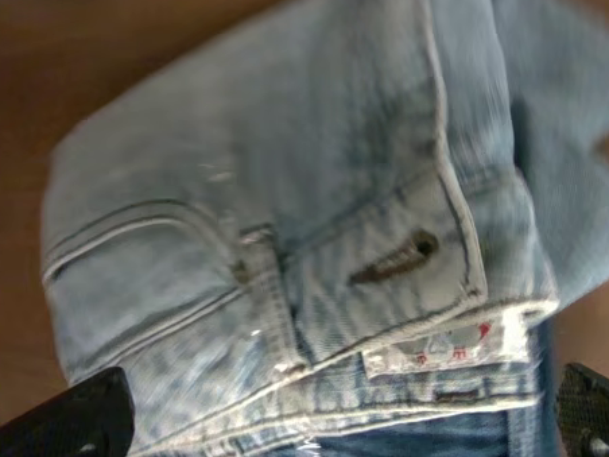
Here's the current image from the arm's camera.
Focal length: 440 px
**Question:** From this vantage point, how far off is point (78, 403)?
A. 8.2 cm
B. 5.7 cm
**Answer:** A

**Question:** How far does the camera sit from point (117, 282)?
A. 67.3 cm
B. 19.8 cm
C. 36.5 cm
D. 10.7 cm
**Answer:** B

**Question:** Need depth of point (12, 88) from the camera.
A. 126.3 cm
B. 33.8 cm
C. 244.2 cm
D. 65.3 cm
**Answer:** B

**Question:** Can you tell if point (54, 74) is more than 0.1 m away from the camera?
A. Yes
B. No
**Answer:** A

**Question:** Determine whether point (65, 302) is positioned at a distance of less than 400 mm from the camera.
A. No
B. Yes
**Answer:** B

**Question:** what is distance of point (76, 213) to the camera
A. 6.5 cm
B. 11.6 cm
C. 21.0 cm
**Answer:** C

